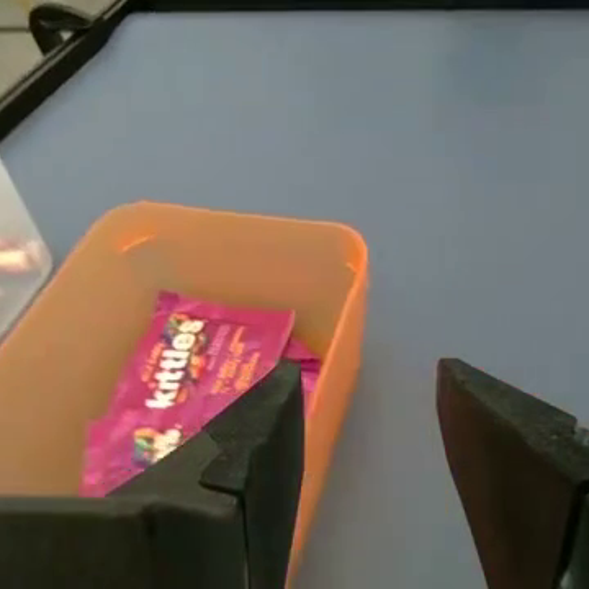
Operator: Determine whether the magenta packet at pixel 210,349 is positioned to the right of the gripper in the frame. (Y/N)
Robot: N
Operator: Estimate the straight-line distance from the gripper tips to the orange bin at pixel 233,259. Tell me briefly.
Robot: Around 0.15 m, I'd say.
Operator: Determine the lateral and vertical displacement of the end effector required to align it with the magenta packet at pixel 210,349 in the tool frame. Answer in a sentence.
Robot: Go 0.06 m left and 0.05 m down.
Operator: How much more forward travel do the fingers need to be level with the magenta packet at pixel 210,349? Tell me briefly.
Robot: 0.13 m from the fingertips.
